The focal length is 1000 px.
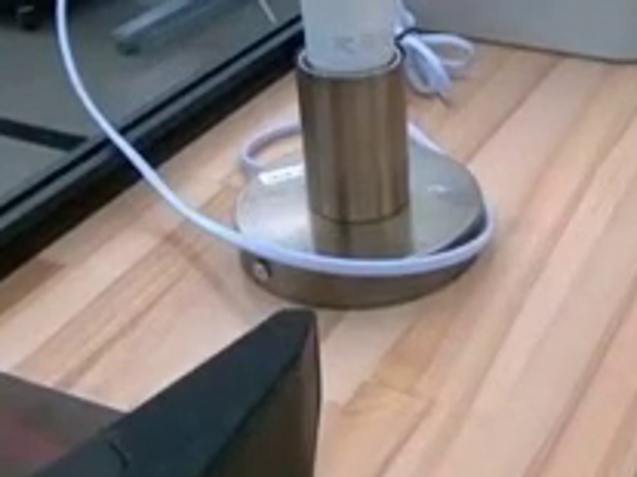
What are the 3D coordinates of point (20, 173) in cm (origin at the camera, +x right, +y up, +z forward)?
(-67.2, 15.1, 236.4)

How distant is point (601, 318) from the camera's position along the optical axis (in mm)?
348

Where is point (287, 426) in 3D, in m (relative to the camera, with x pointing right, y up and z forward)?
(-0.002, -0.016, 0.090)

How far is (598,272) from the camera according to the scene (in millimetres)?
372

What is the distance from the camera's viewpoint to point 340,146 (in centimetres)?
36.8

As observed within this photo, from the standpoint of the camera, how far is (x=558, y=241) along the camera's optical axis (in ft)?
1.29

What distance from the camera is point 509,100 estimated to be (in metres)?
0.50

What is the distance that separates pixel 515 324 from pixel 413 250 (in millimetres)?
51

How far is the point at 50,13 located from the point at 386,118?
3091 millimetres

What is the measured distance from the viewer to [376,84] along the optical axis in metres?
0.35

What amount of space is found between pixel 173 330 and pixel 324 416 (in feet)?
0.25

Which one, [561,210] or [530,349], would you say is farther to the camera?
[561,210]

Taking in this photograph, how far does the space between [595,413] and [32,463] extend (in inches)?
6.69

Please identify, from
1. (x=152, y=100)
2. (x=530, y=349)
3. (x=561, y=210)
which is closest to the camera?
(x=530, y=349)

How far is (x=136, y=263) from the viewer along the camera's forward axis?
0.41 metres

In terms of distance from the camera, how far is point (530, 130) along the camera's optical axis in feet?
1.55

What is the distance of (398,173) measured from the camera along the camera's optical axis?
381 millimetres

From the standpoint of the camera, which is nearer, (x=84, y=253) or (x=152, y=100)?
(x=84, y=253)

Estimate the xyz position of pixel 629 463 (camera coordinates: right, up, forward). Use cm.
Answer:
(9.3, -6.7, 29.1)

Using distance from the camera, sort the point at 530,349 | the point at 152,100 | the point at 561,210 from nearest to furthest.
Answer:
the point at 530,349 < the point at 561,210 < the point at 152,100

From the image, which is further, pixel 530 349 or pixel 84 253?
pixel 84 253

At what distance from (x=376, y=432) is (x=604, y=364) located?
0.265 feet

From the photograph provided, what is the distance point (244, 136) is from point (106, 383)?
0.584 feet
